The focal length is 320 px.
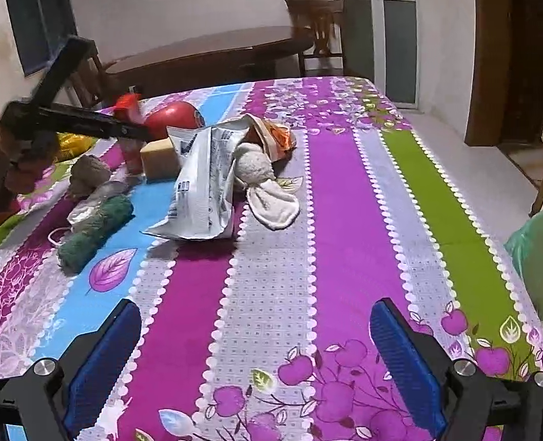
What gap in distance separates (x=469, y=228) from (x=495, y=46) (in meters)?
2.099

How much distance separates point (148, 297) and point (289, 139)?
0.236m

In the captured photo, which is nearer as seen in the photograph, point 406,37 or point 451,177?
point 451,177

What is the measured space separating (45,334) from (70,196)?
22.6 cm

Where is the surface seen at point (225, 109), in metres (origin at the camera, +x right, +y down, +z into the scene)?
(-0.081, -0.198, 0.537)

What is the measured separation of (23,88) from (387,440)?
2.116 m

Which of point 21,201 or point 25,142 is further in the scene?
point 21,201

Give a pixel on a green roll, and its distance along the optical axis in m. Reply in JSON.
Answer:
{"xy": [97, 232], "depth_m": 0.259}

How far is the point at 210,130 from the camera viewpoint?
0.950 ft

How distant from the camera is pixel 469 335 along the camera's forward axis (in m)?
0.159

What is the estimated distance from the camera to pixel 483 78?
5.205 ft

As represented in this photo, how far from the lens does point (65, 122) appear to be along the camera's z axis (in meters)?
0.248

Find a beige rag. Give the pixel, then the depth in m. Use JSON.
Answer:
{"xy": [269, 194], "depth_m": 0.287}

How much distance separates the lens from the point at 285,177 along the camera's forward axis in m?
0.324

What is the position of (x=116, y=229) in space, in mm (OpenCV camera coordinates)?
(-151, 10, 284)

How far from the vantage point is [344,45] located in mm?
2159

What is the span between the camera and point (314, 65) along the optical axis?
85.49 inches

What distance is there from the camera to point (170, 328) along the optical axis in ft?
0.626

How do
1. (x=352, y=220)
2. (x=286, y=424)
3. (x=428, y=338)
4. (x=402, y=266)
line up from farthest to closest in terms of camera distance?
(x=352, y=220), (x=402, y=266), (x=286, y=424), (x=428, y=338)
